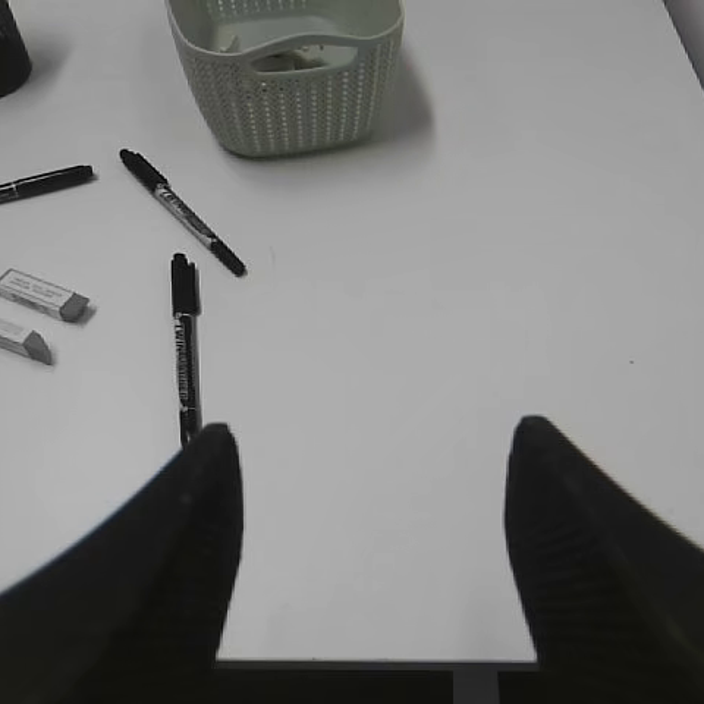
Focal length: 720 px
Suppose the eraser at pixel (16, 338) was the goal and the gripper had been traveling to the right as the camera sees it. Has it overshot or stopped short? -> overshot
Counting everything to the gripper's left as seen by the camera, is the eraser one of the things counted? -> yes
